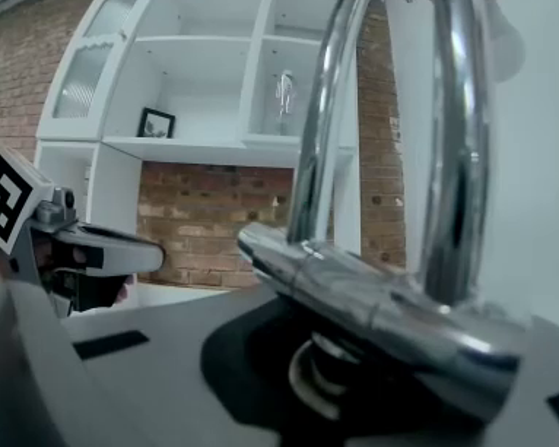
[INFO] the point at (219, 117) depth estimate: 74 centimetres.
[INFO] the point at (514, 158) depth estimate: 29 centimetres.
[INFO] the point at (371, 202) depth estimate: 82 centimetres.
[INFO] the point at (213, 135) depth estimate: 75 centimetres.
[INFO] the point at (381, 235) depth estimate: 83 centimetres.
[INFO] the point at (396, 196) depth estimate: 81 centimetres.
